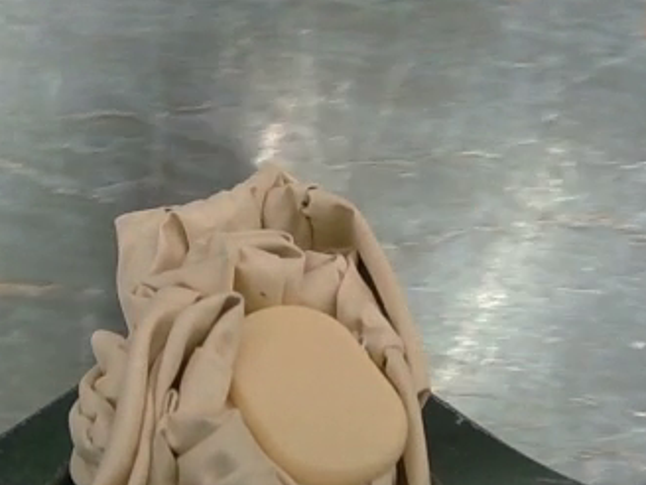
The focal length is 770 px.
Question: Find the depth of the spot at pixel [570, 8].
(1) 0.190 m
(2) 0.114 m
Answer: (1) 0.190 m

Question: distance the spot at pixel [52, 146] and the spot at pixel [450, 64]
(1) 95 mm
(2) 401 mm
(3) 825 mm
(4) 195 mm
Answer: (1) 95 mm

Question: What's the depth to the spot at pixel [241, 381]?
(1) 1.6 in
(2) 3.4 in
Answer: (2) 3.4 in

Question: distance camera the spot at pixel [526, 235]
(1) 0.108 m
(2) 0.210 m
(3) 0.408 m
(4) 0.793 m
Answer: (2) 0.210 m

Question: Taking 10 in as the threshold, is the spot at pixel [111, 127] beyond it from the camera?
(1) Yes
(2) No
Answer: (2) No

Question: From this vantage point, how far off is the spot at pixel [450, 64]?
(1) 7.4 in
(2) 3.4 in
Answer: (1) 7.4 in

